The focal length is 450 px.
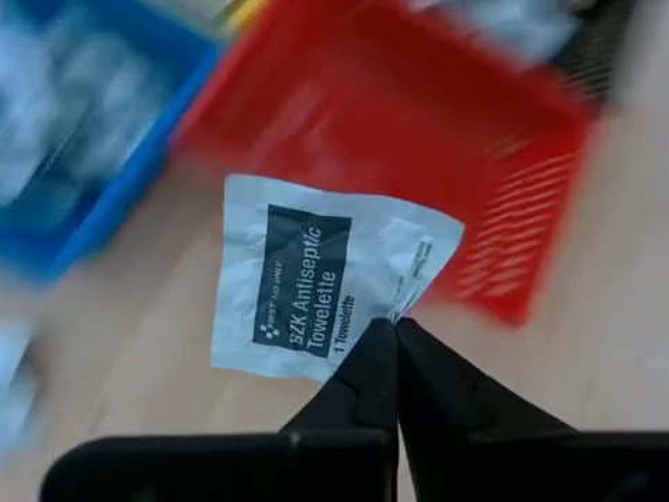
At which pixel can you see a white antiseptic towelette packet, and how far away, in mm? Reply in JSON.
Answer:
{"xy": [318, 280], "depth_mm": 110}

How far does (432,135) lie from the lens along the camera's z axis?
0.24m

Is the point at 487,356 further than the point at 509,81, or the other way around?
the point at 487,356

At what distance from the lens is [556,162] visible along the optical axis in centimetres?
21.3

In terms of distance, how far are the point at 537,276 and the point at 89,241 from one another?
16.7 centimetres

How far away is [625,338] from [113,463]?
275 mm

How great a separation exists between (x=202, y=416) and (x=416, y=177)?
15.4 centimetres

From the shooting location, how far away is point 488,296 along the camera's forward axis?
0.20 meters

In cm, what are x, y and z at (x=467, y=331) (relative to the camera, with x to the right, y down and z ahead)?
(6.8, 4.1, 22.6)

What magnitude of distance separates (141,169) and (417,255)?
4.21 inches

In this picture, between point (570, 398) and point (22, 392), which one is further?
point (570, 398)

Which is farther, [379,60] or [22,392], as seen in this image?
[379,60]

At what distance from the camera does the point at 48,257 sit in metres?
0.15

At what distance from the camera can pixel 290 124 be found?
0.23m

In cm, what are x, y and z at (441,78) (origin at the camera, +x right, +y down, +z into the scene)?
(5.3, -8.5, 22.1)

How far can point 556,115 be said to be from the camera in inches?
8.17

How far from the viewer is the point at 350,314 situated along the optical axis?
0.11 meters

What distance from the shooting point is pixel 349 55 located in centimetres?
23.4
